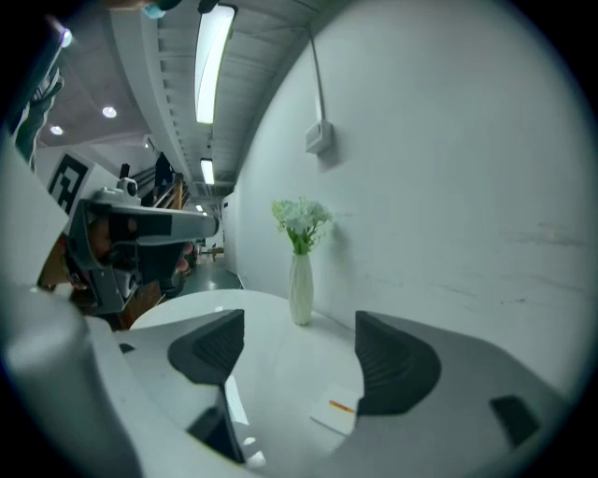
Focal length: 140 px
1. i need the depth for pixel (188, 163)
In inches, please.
That's 91.2in.
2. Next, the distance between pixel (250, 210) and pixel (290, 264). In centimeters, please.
Roughly 102.0cm.
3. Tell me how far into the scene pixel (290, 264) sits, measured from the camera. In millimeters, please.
About 683mm from the camera.
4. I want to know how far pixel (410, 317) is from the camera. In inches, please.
Its depth is about 8.8in.
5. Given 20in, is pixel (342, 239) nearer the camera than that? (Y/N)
Y
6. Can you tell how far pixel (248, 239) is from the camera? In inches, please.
I'd estimate 65.0in.
